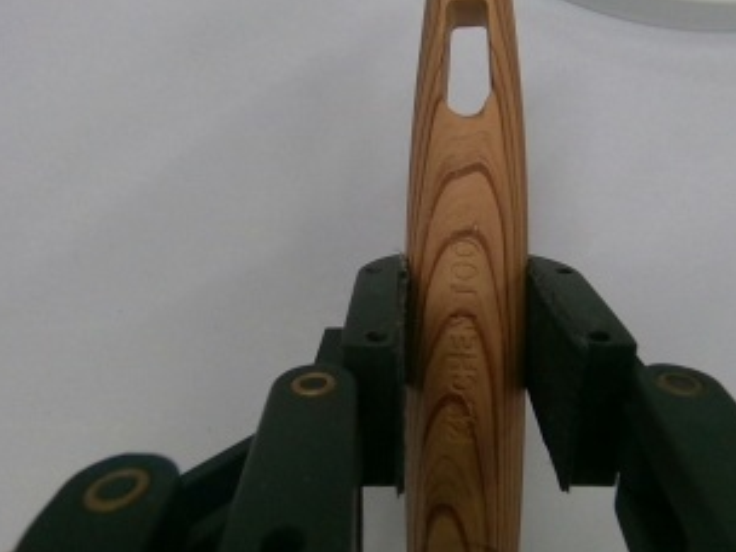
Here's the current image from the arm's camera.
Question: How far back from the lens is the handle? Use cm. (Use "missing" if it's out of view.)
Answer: 9.2 cm.

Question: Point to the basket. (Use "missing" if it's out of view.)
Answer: missing

